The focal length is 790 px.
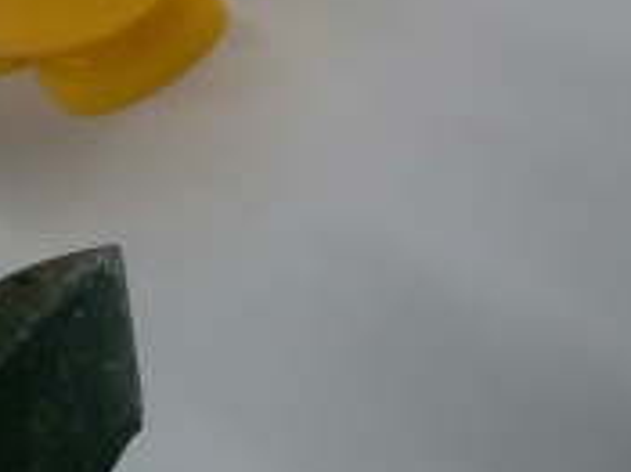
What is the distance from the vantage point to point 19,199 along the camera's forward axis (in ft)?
0.674

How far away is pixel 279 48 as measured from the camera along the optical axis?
206 mm

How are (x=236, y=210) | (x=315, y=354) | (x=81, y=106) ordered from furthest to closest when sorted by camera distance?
1. (x=81, y=106)
2. (x=236, y=210)
3. (x=315, y=354)

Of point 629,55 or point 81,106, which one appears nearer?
point 629,55

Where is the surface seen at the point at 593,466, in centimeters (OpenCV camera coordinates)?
(4.7, 3.9, 12.7)

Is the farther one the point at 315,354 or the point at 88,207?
the point at 88,207

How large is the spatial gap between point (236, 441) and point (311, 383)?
17 millimetres

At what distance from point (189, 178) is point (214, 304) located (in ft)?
0.118

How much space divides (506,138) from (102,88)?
0.335 ft

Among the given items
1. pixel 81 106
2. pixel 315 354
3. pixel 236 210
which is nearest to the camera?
pixel 315 354

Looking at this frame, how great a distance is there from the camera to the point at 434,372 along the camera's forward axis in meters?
0.145

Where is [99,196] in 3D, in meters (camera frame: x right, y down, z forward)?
(-0.050, -0.009, 0.198)

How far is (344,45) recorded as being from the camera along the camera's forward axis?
19.9 cm

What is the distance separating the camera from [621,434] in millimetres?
128

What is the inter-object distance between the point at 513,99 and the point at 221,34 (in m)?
0.084

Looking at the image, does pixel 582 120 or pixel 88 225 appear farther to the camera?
pixel 88 225

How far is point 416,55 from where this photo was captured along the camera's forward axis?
0.622ft

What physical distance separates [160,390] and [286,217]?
4.4 cm

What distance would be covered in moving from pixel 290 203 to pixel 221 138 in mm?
29

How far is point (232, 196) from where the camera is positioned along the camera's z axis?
185 millimetres

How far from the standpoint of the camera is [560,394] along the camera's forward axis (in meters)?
0.135

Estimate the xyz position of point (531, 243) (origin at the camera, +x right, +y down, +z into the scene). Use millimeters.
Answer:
(43, 1, 152)

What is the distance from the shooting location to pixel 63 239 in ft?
0.637
